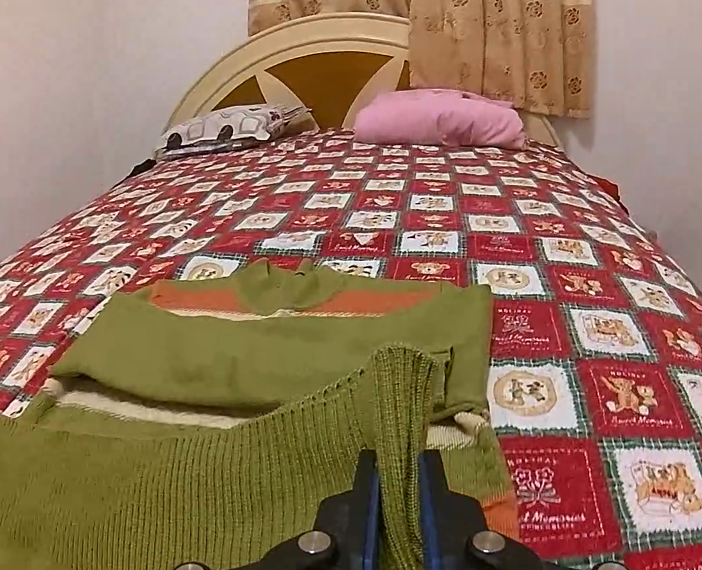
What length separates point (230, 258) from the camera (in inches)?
21.42

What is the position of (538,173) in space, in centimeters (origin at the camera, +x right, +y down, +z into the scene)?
(45.5, -29.6, 92.3)

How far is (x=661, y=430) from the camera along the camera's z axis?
226 millimetres

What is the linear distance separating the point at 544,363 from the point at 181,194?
0.93 meters

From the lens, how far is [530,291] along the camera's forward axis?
416 mm

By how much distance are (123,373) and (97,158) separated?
2.33 m

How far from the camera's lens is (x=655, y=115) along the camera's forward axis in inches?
54.78

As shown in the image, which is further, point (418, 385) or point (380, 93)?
point (380, 93)

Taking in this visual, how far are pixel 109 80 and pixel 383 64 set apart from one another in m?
1.53

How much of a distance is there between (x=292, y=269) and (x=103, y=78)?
7.365 ft

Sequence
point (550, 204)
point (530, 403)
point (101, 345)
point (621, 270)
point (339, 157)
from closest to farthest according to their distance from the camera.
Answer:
point (530, 403), point (101, 345), point (621, 270), point (550, 204), point (339, 157)

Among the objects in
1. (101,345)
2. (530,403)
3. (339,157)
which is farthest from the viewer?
(339,157)

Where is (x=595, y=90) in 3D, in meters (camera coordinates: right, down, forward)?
(1.039, -0.933, 1.446)

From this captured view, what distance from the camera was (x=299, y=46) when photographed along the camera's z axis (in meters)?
1.59

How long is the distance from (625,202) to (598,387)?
71.56 inches

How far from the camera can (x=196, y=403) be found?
0.921 feet

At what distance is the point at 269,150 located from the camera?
1.35m

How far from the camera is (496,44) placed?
141.3 cm

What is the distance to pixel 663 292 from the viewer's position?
0.42 meters

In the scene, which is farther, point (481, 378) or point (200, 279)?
point (200, 279)

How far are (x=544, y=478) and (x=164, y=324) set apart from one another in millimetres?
366

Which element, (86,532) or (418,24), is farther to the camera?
(418,24)

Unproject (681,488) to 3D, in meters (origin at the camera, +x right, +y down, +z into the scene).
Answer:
(0.215, 0.124, 0.176)
